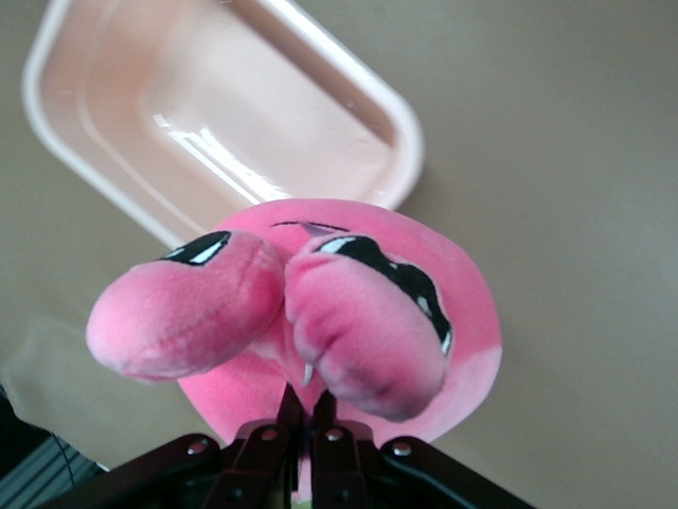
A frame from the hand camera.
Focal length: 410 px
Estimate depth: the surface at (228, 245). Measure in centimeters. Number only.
13.1
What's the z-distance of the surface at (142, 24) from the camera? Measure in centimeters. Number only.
44.1
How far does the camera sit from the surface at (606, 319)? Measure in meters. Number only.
0.496
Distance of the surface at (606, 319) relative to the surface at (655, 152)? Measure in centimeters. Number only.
19.9
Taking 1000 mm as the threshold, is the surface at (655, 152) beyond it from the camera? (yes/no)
No.
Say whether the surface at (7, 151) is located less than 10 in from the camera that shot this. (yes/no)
No.
